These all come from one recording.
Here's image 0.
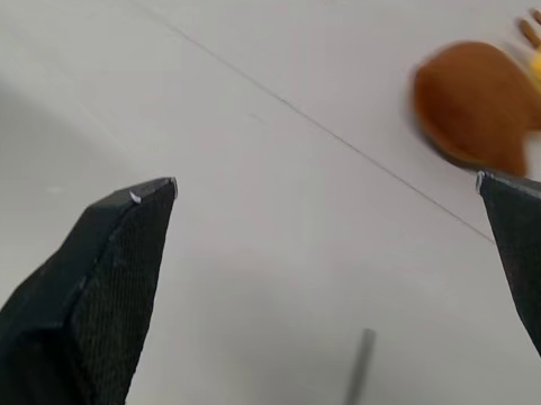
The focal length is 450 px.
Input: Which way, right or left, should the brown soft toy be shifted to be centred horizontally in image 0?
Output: Left.
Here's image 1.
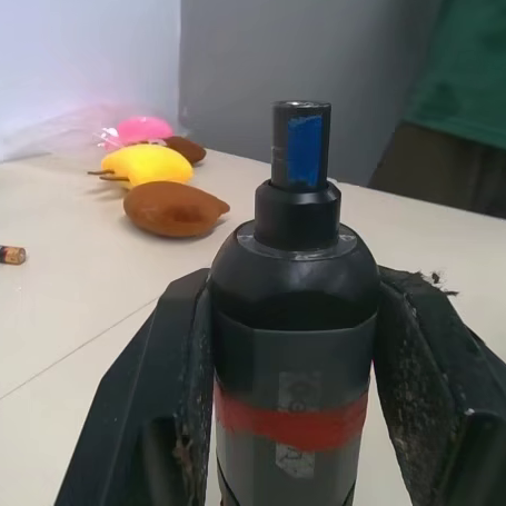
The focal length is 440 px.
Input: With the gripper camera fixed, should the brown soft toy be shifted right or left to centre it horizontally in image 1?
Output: Right.
